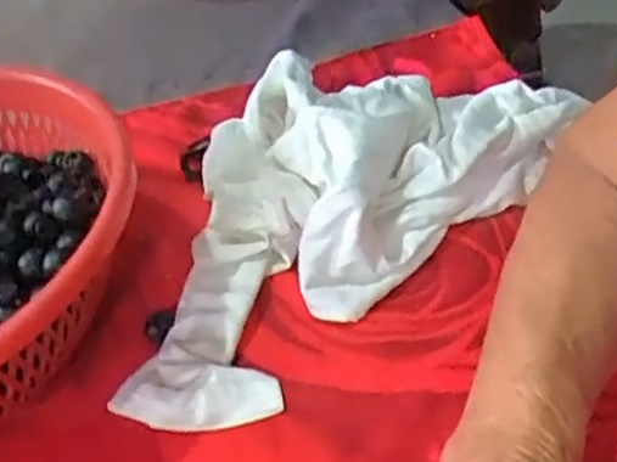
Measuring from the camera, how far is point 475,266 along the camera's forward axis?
401mm

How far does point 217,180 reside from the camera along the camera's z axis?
45.0cm

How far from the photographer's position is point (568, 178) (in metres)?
0.358

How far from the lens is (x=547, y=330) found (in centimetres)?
30.7

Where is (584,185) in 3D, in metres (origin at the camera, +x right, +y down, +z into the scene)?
(0.130, -0.021, 0.350)

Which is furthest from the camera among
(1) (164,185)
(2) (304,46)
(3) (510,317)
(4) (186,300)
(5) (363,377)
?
(2) (304,46)

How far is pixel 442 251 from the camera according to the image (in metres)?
0.409

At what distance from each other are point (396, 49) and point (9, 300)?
0.349 m

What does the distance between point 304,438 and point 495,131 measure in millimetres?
204

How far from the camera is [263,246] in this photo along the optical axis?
0.412 metres

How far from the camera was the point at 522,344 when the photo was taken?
1.005 ft

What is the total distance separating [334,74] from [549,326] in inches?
10.32

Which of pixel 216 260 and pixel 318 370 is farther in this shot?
pixel 216 260

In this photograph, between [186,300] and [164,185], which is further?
[164,185]

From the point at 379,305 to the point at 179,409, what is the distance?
0.112 meters

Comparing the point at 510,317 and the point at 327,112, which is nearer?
the point at 510,317

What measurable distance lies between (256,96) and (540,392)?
0.246m

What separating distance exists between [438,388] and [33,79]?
273 millimetres

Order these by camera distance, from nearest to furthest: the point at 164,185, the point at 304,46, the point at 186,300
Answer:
1. the point at 186,300
2. the point at 164,185
3. the point at 304,46

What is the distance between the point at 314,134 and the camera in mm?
406

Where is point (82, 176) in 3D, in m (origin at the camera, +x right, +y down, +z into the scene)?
(-0.119, -0.029, 0.396)

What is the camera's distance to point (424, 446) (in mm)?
336

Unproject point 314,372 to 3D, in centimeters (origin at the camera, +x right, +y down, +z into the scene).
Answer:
(0.3, 6.9, 36.4)
